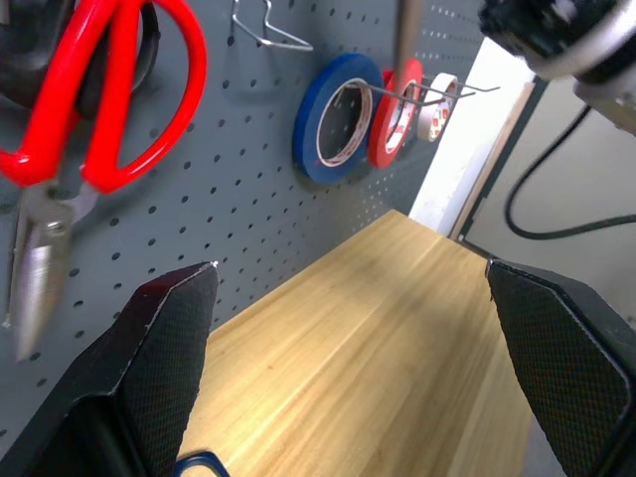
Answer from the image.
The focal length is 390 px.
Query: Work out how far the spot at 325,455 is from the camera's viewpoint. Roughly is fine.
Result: The depth is 30 centimetres.
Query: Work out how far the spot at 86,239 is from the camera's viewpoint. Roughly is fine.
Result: The depth is 21 centimetres.
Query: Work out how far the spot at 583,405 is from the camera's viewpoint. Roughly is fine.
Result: The depth is 7 centimetres.
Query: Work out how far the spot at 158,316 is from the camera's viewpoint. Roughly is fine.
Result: The depth is 7 centimetres.
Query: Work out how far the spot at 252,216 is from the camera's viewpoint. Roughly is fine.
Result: The depth is 33 centimetres.
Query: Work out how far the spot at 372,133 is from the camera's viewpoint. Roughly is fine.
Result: The depth is 39 centimetres.
